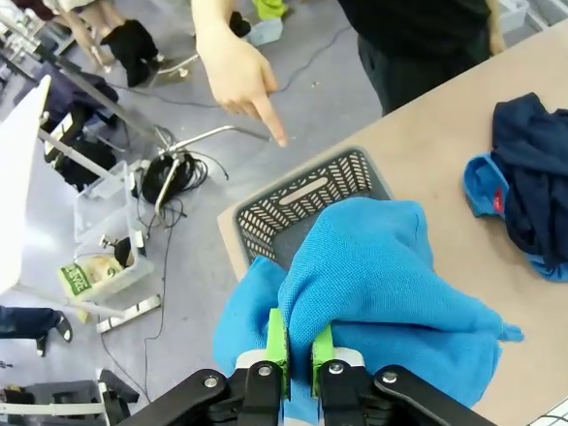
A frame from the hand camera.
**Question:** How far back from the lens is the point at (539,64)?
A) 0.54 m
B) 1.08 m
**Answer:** A) 0.54 m

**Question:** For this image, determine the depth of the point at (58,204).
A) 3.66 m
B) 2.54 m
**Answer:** B) 2.54 m

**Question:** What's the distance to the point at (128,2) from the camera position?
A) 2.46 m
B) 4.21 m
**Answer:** A) 2.46 m

